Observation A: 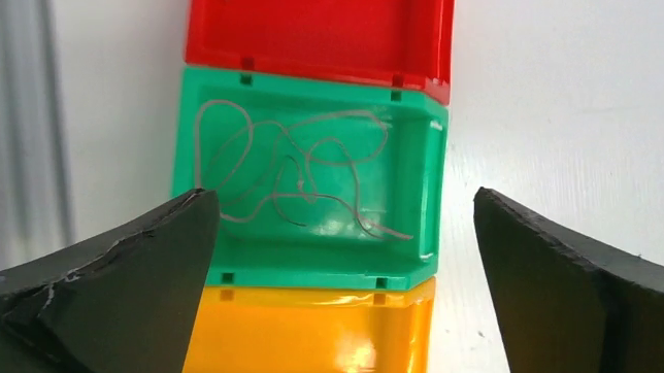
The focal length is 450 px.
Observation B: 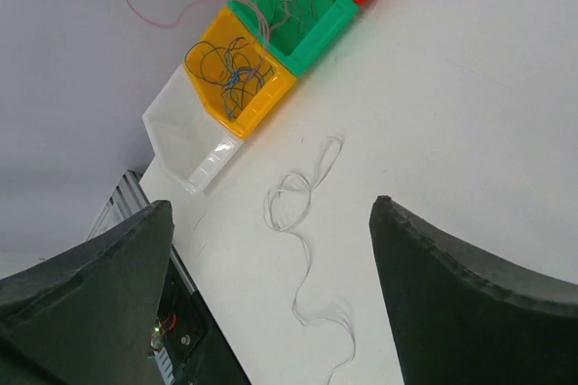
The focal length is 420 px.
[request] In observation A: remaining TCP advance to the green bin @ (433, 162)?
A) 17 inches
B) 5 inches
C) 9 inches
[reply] B)
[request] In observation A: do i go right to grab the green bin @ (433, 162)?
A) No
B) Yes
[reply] B)
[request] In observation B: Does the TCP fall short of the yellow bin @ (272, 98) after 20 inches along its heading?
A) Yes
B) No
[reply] B)
